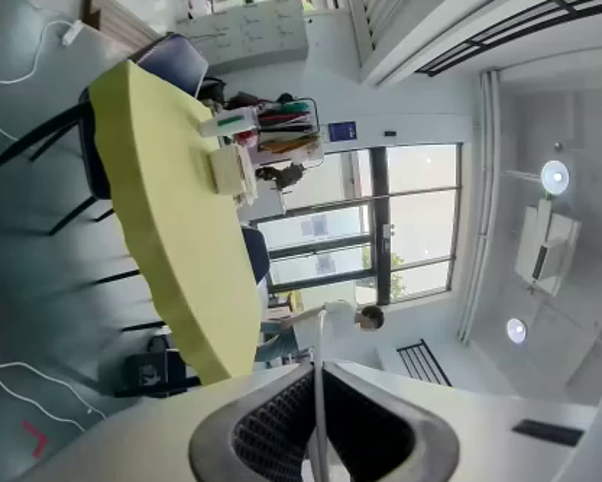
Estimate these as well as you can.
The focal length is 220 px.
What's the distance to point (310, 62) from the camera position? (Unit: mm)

Roughly 2963 millimetres from the viewpoint.

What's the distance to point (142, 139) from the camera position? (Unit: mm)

Roughly 464 millimetres from the viewpoint.

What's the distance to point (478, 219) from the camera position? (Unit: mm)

Roughly 3812 millimetres from the viewpoint.

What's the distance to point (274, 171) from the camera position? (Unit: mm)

Roughly 3218 millimetres from the viewpoint.

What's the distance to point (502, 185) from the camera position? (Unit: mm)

Roughly 3359 millimetres from the viewpoint.

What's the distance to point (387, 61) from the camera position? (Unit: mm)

Roughly 2221 millimetres from the viewpoint.

